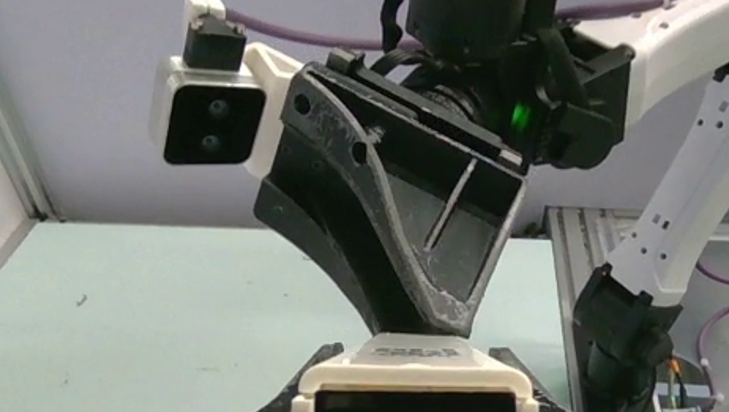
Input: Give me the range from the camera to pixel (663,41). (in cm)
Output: 39.1 cm
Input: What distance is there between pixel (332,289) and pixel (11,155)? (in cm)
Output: 48.9 cm
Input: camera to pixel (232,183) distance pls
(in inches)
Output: 38.5 in
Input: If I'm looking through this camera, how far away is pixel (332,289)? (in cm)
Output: 83.4 cm
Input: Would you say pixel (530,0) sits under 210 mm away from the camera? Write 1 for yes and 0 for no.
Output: 0
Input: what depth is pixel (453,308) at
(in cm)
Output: 22.2 cm
